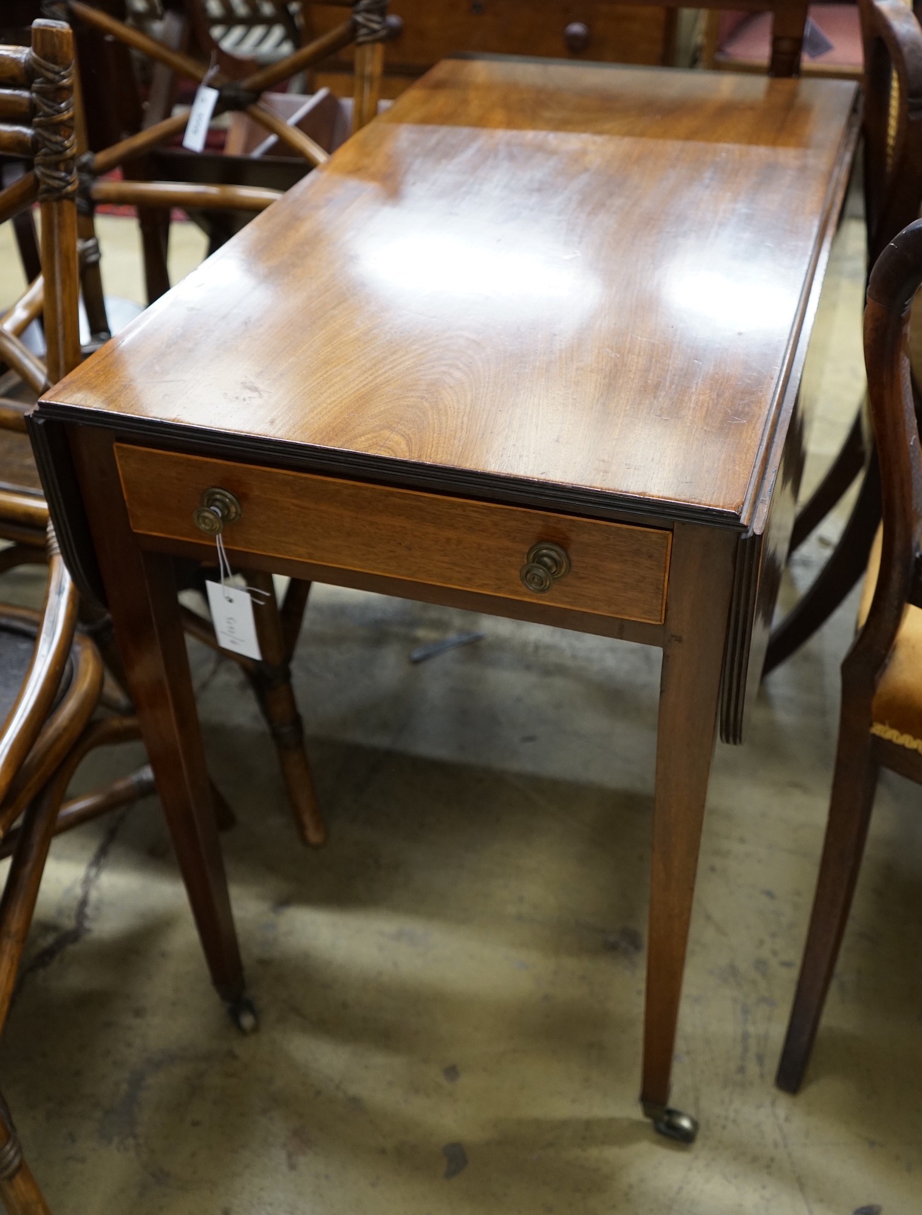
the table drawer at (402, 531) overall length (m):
0.45
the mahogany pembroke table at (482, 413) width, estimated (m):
0.61
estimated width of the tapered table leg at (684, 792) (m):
0.04
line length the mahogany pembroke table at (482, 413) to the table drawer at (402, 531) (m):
0.12
